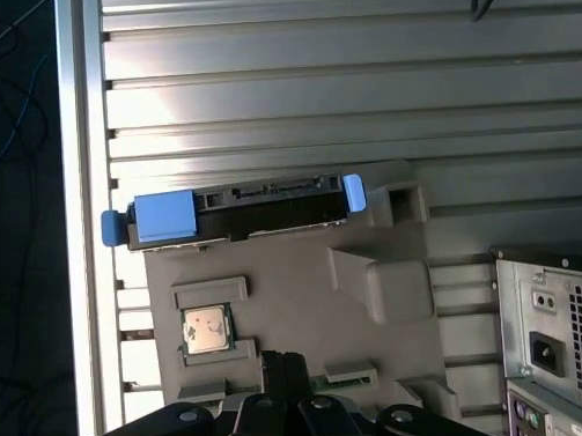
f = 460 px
Between the disk near (234, 206) and the grey fixture plate near (309, 308), the one that lies farther from the camera is the grey fixture plate.
Edge to edge, the processor chip near (206, 329) spans 4cm.
Between the computer case near (564, 354) and the processor chip near (206, 329), the distance is 25cm.
The ribbed metal table near (286, 64) is at a depth of 37cm.
